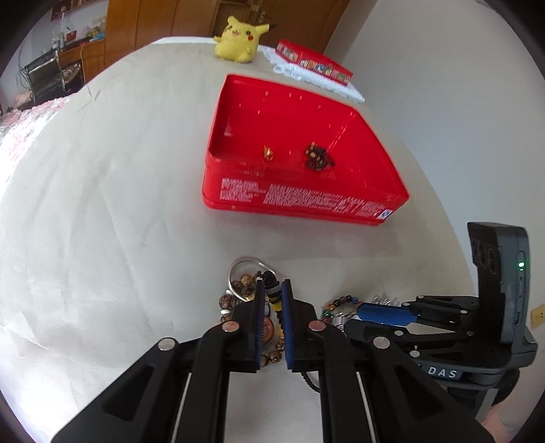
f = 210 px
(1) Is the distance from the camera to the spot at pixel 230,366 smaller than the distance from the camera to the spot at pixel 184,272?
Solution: yes
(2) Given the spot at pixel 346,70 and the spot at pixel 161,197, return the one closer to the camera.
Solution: the spot at pixel 161,197
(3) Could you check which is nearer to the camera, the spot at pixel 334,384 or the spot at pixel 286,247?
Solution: the spot at pixel 334,384
